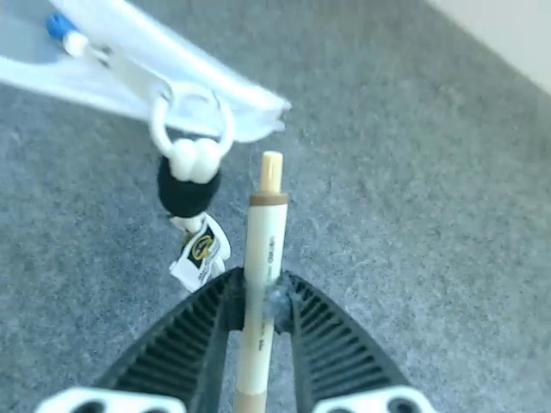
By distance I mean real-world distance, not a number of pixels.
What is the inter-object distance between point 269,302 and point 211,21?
11.67 inches

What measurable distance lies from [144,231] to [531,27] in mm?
388

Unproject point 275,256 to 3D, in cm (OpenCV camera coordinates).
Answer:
(-0.3, 1.5, 11.9)

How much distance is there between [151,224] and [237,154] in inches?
3.10

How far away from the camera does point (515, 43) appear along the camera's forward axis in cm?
37.9

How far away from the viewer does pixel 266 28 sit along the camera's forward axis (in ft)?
1.13

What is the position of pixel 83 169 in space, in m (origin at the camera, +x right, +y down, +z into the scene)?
(-0.133, -0.024, 0.257)

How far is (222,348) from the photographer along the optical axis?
104 mm

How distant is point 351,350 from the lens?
9.2 centimetres

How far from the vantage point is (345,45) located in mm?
355

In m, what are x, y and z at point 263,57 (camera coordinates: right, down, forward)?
(-0.020, -0.127, 0.330)

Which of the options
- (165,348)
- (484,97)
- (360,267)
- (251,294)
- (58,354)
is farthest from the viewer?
(484,97)

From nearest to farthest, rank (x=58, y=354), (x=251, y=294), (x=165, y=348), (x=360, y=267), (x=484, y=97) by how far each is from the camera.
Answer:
(x=165, y=348) → (x=251, y=294) → (x=58, y=354) → (x=360, y=267) → (x=484, y=97)

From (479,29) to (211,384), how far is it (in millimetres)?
429

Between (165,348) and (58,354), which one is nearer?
(165,348)

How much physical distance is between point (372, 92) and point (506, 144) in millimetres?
126

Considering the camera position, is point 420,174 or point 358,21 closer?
point 420,174

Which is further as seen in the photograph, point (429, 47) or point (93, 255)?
point (429, 47)

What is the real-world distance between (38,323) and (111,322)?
0.04m

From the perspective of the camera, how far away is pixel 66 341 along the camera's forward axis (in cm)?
21.3

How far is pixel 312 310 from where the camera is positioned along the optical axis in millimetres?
108

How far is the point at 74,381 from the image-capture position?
0.20 metres

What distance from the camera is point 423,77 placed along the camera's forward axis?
35.5cm
